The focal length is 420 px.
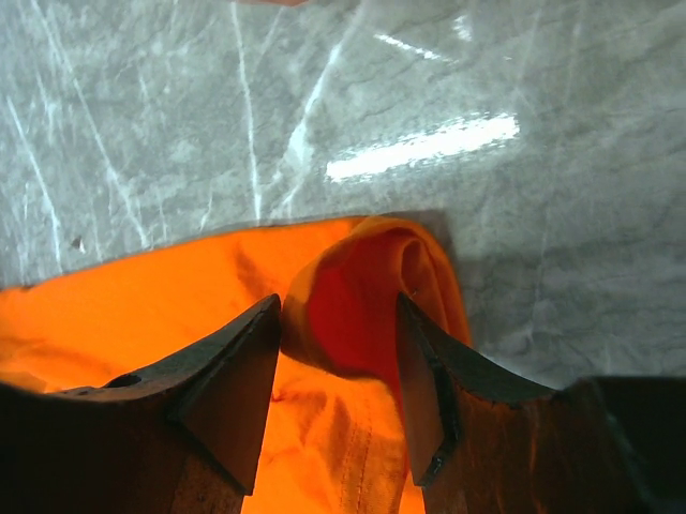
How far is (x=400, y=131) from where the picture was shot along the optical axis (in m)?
0.137

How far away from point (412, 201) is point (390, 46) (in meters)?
0.049

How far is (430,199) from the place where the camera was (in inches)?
5.41

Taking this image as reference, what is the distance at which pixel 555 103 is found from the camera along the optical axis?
0.358 feet

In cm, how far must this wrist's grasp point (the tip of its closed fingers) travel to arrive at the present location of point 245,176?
7.6

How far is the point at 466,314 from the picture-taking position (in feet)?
0.461

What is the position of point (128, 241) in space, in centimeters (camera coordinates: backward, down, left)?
(-26.4, -0.8, 14.1)

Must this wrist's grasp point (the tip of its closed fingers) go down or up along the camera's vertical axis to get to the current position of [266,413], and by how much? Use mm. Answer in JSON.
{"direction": "down", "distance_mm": 30}

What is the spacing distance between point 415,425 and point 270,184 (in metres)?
0.115

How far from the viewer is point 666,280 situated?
106 mm

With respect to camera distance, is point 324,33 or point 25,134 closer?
point 324,33

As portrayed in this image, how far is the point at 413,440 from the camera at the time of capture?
10.7cm

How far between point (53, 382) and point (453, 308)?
39.5cm

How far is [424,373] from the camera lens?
0.292 ft

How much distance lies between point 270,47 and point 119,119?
123 mm

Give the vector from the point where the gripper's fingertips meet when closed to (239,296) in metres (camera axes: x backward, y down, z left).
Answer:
(-0.052, 0.001, 0.048)

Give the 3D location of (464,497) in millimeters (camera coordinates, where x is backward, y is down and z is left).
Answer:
(-67, 39, -18)

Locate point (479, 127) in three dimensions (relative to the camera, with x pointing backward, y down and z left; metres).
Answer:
(-0.122, -0.037, -0.037)

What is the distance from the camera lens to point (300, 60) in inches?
5.98

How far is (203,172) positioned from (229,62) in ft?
0.177

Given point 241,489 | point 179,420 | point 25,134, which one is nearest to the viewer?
point 179,420

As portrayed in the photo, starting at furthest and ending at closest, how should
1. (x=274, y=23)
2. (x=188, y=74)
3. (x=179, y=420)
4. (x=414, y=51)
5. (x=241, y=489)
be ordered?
1. (x=188, y=74)
2. (x=274, y=23)
3. (x=414, y=51)
4. (x=241, y=489)
5. (x=179, y=420)

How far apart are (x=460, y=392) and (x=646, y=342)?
7.5 cm

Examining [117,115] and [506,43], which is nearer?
[506,43]

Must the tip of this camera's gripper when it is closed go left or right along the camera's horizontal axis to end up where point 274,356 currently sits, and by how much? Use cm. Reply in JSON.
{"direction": "left", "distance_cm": 2.0}

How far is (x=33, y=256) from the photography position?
14.75 inches
